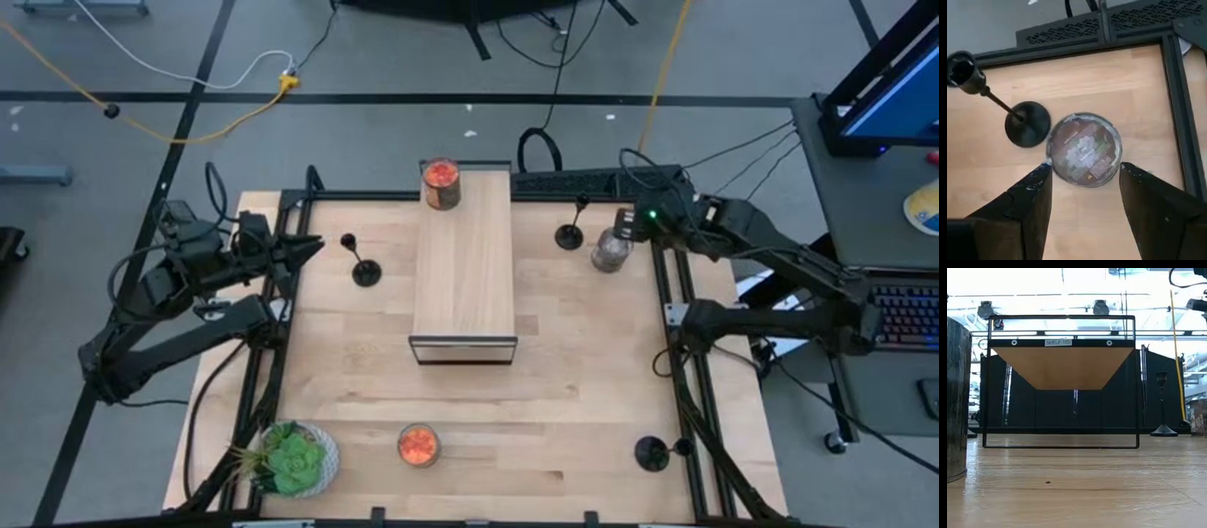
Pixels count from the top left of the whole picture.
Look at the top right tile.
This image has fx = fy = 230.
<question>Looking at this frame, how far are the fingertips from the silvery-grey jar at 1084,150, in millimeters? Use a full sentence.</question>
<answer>Right now, the silvery-grey jar at 1084,150 is 136 millimeters from the gripper tips.</answer>
